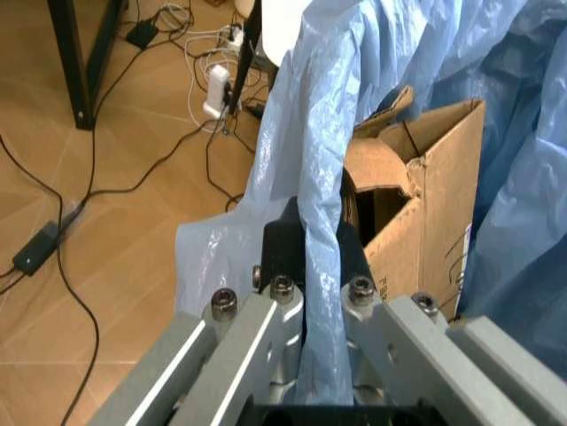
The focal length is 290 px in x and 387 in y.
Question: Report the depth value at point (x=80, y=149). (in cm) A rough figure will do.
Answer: 105

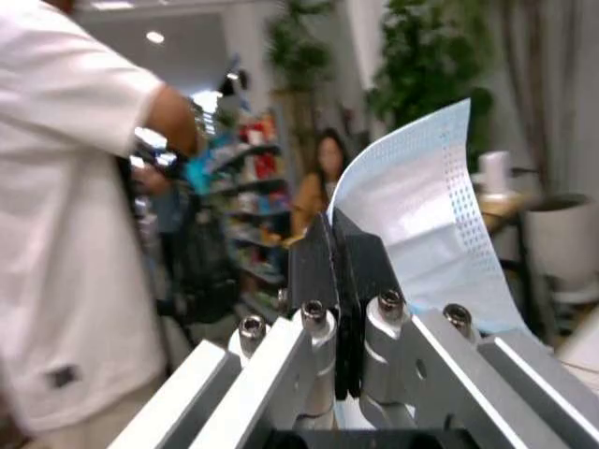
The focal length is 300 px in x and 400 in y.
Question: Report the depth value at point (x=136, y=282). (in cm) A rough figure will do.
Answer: 70

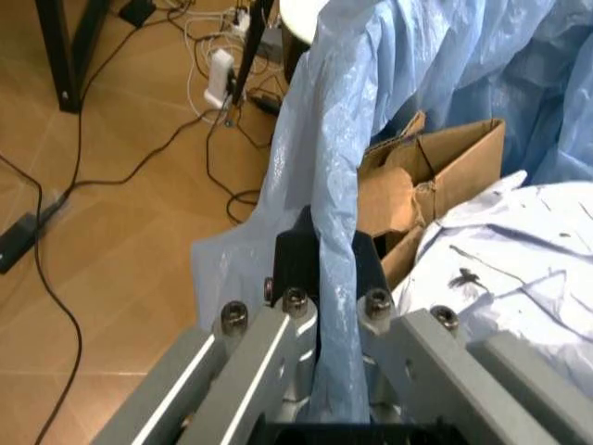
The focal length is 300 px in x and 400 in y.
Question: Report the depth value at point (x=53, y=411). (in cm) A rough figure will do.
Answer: 68

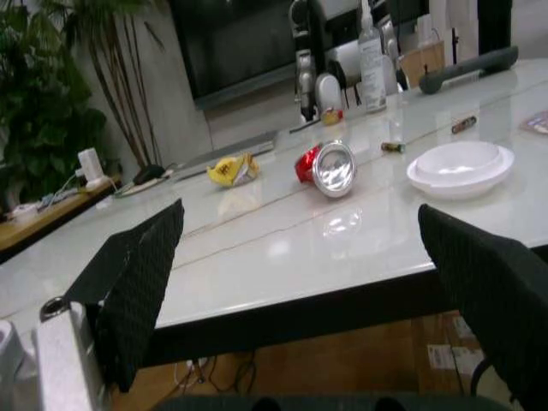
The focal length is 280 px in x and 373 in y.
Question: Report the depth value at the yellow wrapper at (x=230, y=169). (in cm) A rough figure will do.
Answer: 56

